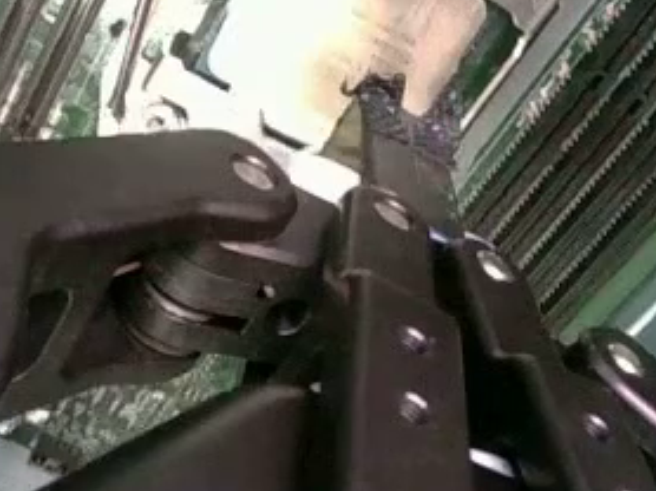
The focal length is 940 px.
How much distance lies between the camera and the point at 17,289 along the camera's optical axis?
7.8 cm

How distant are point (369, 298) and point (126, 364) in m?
0.030

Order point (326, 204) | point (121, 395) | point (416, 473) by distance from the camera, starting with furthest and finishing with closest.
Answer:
point (121, 395) → point (326, 204) → point (416, 473)

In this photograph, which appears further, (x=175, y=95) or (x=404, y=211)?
(x=175, y=95)

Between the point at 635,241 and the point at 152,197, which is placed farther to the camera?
the point at 635,241

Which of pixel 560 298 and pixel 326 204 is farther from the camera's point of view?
pixel 560 298

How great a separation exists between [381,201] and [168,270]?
3.2 cm

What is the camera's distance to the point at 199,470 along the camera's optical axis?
0.246 ft

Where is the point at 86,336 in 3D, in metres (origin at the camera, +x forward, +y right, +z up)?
(0.104, -0.027, -0.010)

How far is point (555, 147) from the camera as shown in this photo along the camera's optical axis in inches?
7.74

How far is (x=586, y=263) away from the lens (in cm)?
21.2

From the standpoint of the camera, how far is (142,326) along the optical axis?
4.25 inches

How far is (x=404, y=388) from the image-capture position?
85 mm

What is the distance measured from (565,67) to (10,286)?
0.138 meters

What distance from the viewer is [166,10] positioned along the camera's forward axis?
0.586 feet

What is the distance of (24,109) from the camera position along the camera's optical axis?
191mm

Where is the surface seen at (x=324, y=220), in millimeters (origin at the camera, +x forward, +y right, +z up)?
(123, 0, 3)

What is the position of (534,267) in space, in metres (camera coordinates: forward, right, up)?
(0.213, 0.047, -0.005)

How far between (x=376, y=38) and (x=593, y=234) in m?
0.069

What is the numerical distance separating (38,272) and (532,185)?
5.36 inches

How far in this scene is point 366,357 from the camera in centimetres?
8.7

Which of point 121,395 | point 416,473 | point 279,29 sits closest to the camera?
point 416,473

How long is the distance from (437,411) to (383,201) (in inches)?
1.78
